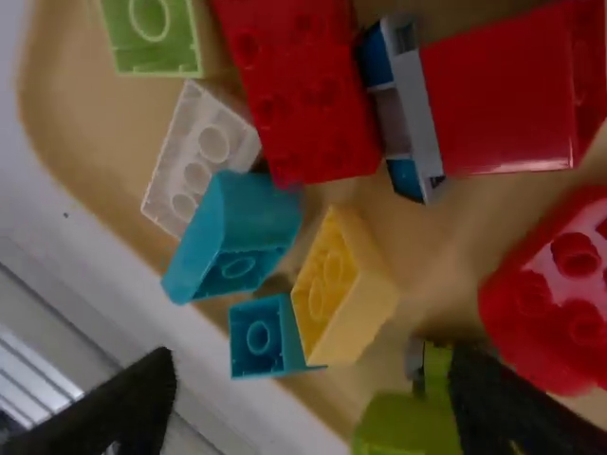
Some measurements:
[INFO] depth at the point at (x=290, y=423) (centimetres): 22.7
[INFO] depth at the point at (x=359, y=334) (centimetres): 13.7
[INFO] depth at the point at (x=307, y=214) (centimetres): 14.7
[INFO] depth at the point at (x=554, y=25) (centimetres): 6.9
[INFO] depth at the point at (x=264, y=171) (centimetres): 13.3
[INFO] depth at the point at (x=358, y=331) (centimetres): 13.5
